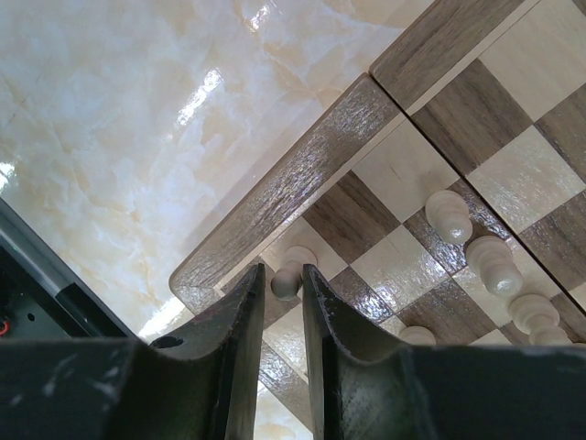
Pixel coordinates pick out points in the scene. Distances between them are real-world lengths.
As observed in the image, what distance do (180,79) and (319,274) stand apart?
123 millimetres

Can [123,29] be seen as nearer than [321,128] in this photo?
No

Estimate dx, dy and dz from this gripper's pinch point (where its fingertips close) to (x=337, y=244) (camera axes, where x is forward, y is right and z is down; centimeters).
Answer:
(0.9, 2.3, -1.1)

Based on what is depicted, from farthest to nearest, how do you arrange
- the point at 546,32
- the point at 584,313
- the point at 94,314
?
the point at 94,314 > the point at 584,313 > the point at 546,32

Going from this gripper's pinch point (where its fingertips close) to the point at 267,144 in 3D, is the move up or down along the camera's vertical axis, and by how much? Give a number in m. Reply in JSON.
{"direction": "up", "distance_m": 0.059}

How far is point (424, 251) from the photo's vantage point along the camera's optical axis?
149 millimetres

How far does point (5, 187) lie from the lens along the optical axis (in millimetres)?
231

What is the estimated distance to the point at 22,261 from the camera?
0.803ft

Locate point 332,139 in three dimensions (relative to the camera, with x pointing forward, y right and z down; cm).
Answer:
(14.5, 1.6, -3.3)

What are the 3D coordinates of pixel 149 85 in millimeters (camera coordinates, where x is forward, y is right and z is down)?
(185, -74, -71)

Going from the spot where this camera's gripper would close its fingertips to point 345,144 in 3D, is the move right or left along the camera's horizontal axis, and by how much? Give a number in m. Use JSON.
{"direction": "right", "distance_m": 0.025}

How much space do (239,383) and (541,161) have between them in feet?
0.417

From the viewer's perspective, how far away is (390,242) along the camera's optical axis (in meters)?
0.152

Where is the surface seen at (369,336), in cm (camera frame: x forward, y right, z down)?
(7.7, 1.7, 2.5)

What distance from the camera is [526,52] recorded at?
0.120 m

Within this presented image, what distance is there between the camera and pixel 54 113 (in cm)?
20.4

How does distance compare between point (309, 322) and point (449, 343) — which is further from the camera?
point (449, 343)

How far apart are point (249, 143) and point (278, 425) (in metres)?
0.182

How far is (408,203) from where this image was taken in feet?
0.475

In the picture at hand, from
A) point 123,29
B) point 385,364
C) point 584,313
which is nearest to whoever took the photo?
point 385,364

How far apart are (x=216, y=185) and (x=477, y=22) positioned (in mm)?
135

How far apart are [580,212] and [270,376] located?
15.8cm

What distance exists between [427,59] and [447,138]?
3.0 cm

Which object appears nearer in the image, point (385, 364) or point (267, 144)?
point (385, 364)

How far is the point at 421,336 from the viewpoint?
0.512 feet

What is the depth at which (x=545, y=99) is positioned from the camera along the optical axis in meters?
0.123

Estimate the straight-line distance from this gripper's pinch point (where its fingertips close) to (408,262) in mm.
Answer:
53
